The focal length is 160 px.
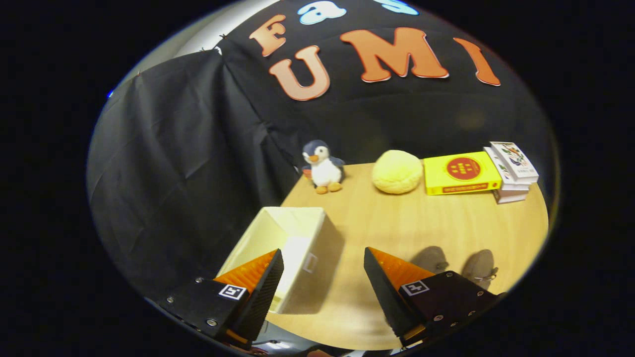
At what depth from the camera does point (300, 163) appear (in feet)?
3.63

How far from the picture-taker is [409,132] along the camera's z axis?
61.7 cm

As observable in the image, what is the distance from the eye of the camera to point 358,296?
28.9cm

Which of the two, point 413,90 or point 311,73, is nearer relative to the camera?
point 413,90

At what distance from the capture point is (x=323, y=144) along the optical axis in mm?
632

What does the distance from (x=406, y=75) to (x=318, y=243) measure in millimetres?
723

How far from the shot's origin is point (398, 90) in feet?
1.65

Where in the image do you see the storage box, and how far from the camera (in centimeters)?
(292, 248), 47.0 centimeters

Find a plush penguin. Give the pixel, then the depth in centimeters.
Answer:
(323, 167), 65.0 centimeters

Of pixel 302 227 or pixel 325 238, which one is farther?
pixel 302 227

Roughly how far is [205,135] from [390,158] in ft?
3.02

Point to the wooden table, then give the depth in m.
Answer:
[397,218], 0.439 m

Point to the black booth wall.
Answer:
[173, 163]

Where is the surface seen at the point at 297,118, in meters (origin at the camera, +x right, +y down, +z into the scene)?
(-0.144, -0.437, 0.849)

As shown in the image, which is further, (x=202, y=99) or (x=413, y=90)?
(x=202, y=99)

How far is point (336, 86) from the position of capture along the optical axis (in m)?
0.61

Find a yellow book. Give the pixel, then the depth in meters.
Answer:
[460,172], 0.390 meters

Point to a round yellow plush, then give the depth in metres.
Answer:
[397,172], 0.477 metres

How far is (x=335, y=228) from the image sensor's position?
406mm

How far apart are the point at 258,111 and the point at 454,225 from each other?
1.21m

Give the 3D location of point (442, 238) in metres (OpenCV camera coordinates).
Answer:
(0.309, 0.159, 0.317)

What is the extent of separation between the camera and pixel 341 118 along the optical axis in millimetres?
734

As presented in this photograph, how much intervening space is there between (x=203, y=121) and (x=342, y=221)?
36.86 inches
